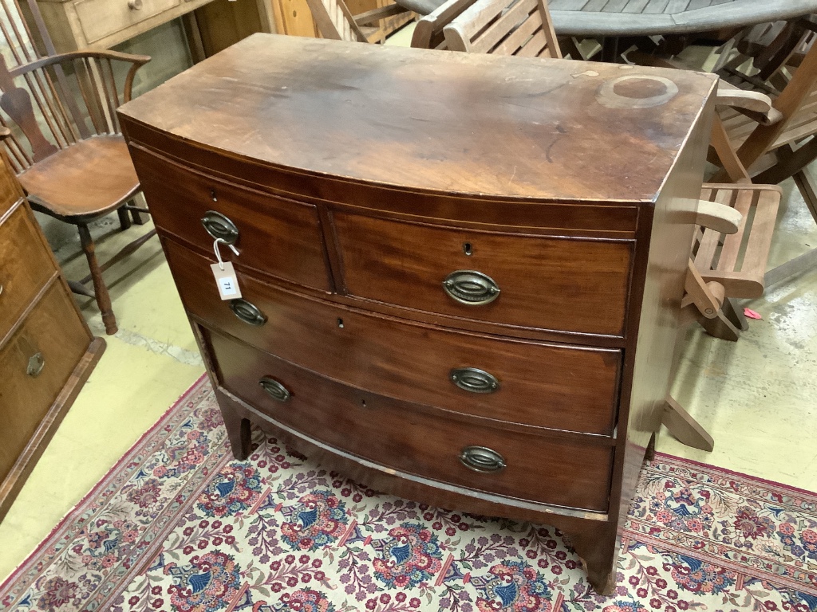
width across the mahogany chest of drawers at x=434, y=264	4 feet
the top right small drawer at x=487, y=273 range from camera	6 feet
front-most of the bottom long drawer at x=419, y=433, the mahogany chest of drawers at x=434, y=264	the mahogany chest of drawers
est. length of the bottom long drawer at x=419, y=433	3 feet
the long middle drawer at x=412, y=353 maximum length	3 feet
